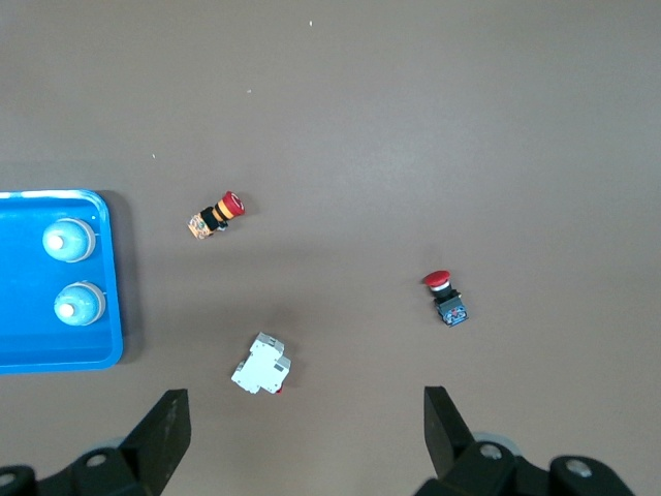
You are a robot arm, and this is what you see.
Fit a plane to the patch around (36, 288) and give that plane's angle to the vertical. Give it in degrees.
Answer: 90
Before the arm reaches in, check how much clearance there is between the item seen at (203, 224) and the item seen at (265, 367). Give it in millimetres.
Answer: 159
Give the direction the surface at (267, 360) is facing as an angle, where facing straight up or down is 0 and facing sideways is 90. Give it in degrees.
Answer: 6
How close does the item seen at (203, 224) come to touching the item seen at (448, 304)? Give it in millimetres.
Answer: 277
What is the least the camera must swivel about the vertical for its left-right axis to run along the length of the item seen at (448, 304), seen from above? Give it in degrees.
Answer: 64
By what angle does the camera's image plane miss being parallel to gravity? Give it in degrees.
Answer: 83
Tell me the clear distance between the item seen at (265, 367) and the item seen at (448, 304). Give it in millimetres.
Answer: 226
